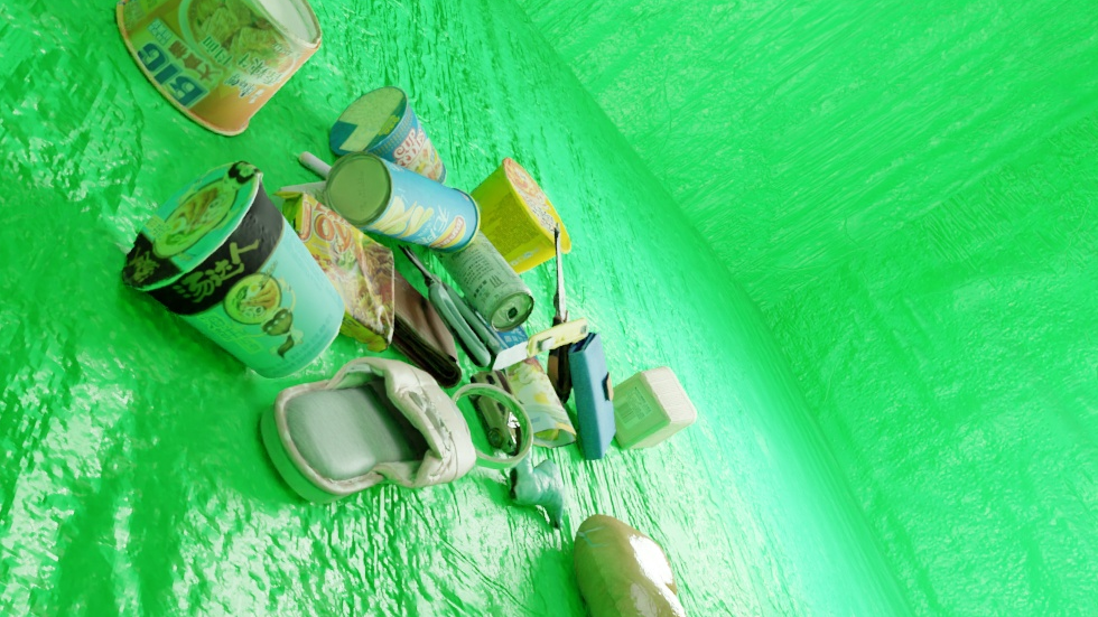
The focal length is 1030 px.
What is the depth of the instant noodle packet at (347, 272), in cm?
85.3
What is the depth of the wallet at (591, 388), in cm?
121.7
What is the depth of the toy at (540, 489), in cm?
97.6
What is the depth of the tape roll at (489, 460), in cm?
93.9
